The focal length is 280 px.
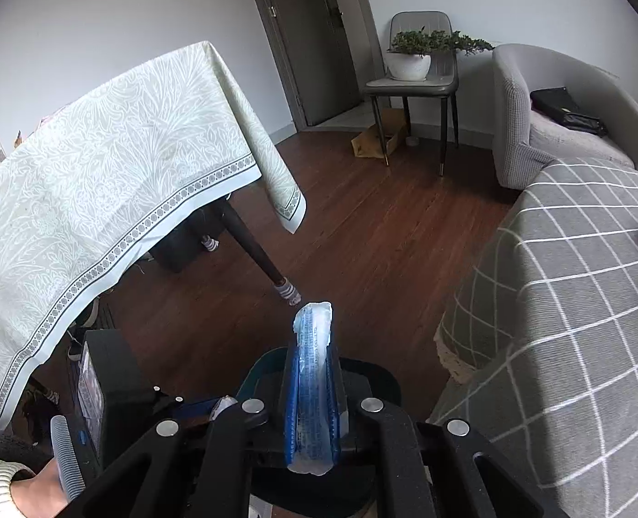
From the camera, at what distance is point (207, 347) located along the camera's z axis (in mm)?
784

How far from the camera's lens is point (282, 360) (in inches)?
16.24

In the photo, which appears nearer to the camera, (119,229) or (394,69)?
(119,229)

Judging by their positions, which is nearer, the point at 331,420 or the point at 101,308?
the point at 331,420

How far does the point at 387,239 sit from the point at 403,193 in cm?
31.7

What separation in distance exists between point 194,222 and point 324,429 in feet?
3.679

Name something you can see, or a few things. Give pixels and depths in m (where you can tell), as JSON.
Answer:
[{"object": "blue tissue packet", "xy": [313, 372], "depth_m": 0.101}, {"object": "dark bin", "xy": [377, 377], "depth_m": 0.359}, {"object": "checked table", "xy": [587, 336]}]

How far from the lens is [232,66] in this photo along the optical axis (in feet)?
5.098

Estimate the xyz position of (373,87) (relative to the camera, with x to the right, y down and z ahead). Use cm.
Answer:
(25.5, -79.4, 110.6)

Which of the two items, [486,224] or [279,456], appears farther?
[486,224]

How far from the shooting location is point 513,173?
2.661 feet

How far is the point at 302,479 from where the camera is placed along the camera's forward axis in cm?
45.1

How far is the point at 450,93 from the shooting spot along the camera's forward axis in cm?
96.2

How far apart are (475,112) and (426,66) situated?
43.7 centimetres

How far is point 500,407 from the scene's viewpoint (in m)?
0.099

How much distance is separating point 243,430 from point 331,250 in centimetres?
92.4

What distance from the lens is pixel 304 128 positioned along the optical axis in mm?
2191

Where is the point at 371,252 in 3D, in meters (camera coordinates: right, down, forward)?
(0.175, -0.024, 0.925)
